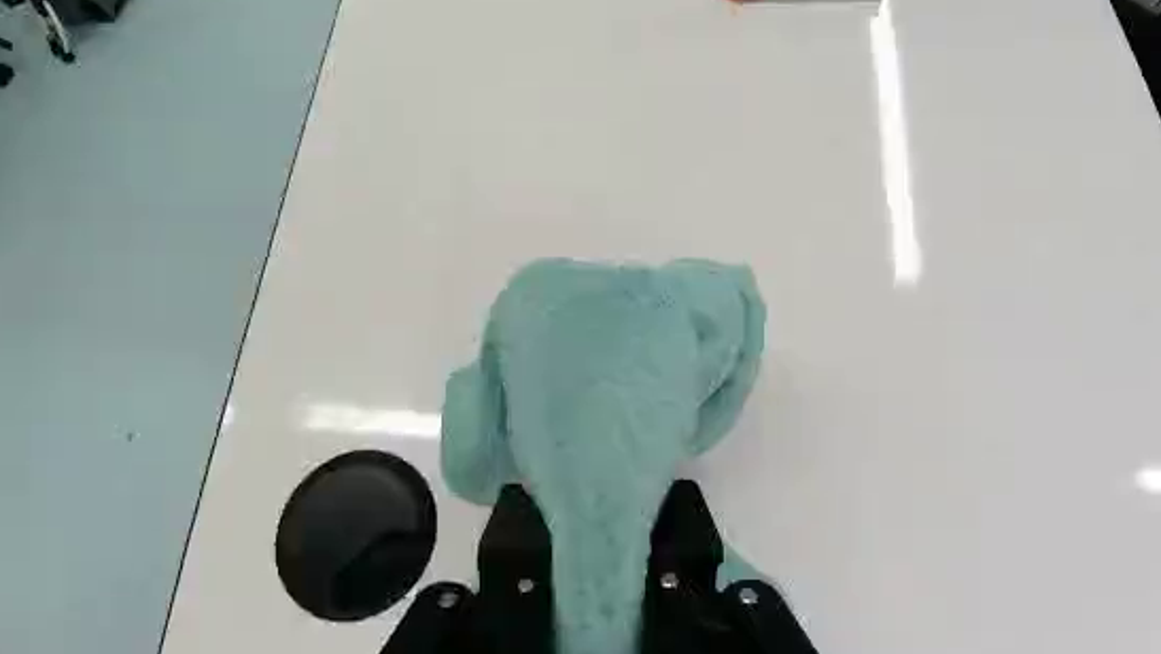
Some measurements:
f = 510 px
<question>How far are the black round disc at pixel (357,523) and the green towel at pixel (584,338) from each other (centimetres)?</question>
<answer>20.3 cm</answer>
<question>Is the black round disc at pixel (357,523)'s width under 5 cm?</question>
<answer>no</answer>
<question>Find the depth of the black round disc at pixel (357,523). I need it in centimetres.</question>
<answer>27.7 cm</answer>
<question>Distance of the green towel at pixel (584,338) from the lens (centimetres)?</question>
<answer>14.7 cm</answer>
